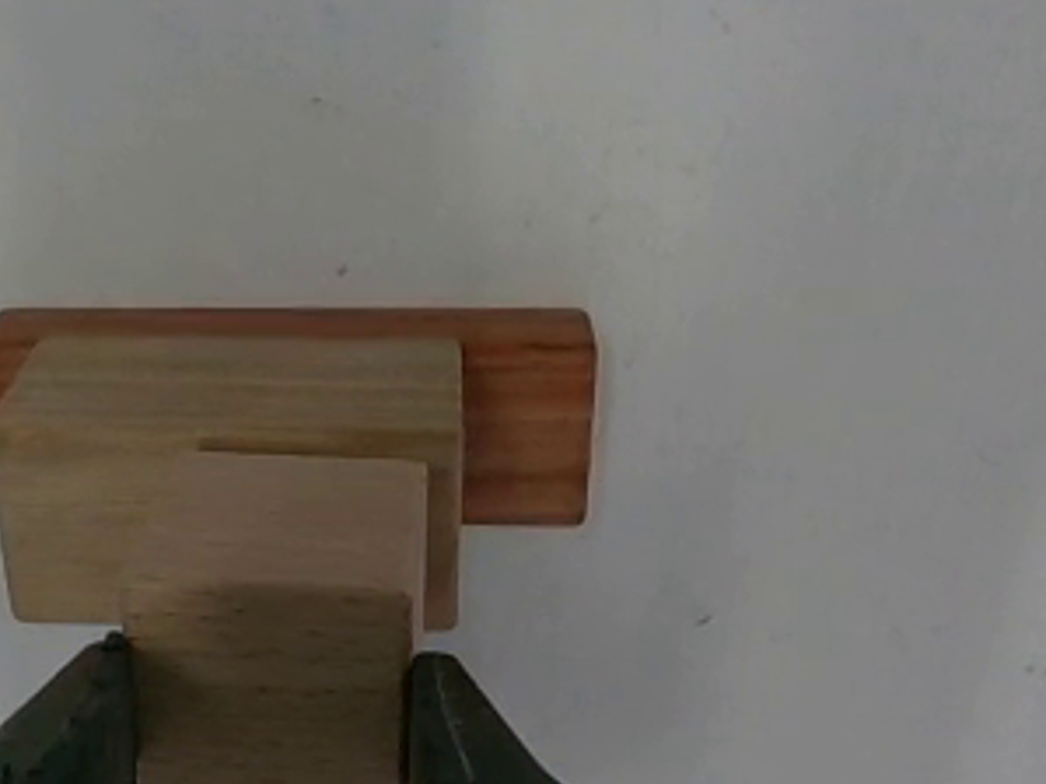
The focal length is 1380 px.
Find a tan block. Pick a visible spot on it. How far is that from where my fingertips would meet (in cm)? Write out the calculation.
Where the fingertips would meet: at (272, 675), depth ≈ 14.9 cm
Tan block: at (274, 579), depth ≈ 13.6 cm
Forward = object depth - fingertip depth = 13.6 - 14.9 = -1.3 cm
Right of the fingertips ≈ 0.1 cm
Down from the fingertips ≈ -1.1 cm
Straight-line distance = sqrt(forward^2 + right^2 + down^2) = sqrt((-1.3)^2 + 0.1^2 + (-1.1)^2) = 1.7 cm
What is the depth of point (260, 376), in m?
0.180
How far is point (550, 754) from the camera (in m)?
0.246
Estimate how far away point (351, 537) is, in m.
0.144
